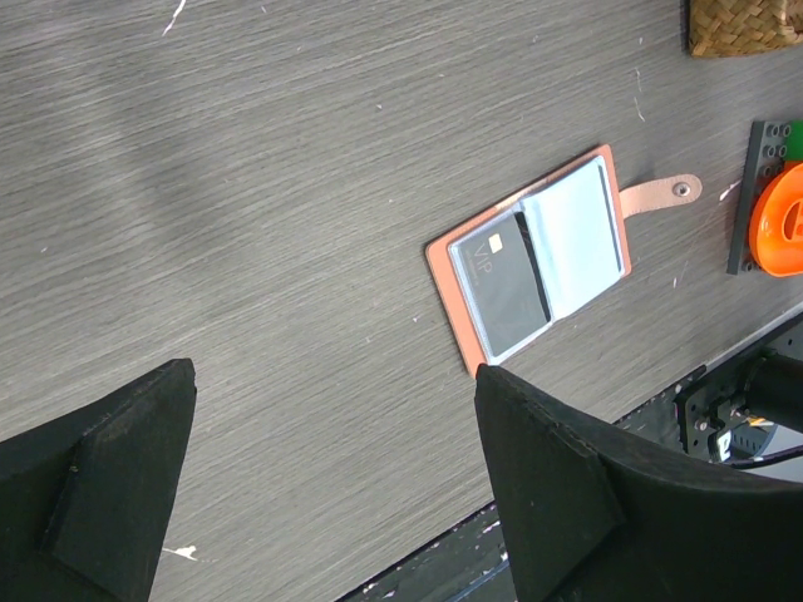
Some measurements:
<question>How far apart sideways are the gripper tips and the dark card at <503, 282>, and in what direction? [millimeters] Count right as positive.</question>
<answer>+111</answer>
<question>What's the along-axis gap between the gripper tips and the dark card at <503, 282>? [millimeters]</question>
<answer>159</answer>
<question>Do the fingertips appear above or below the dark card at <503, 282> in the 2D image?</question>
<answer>below</answer>
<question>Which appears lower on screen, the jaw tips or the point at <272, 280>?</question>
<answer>the jaw tips</answer>
